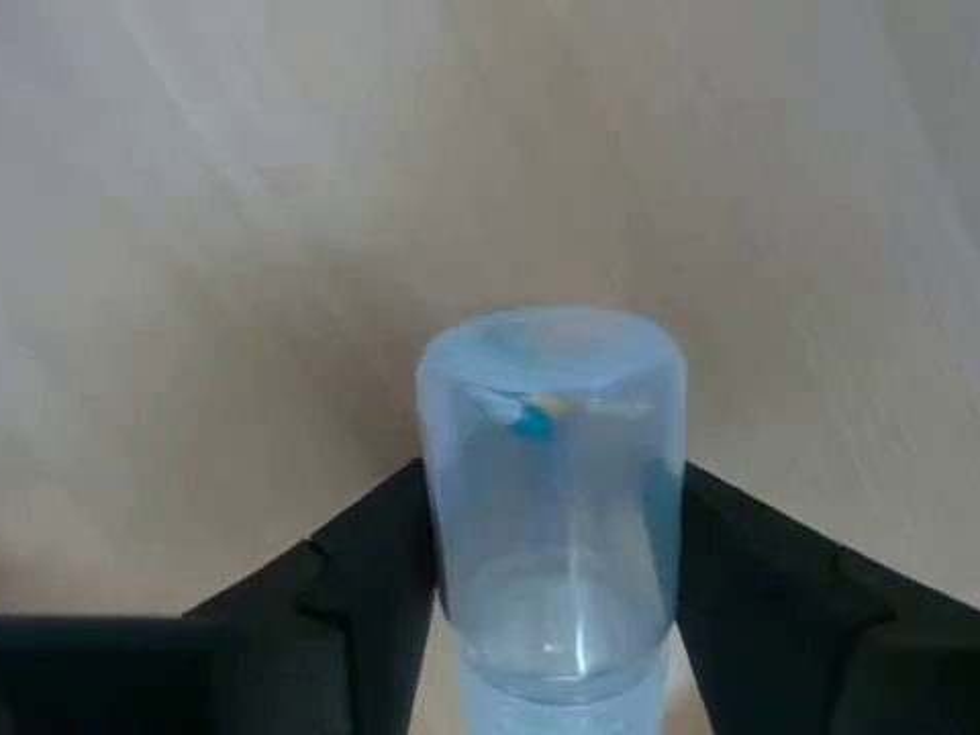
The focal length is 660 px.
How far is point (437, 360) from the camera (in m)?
0.091
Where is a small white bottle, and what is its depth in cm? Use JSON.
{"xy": [552, 384], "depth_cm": 8.2}
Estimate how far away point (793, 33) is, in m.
0.090
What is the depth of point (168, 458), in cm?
11.1
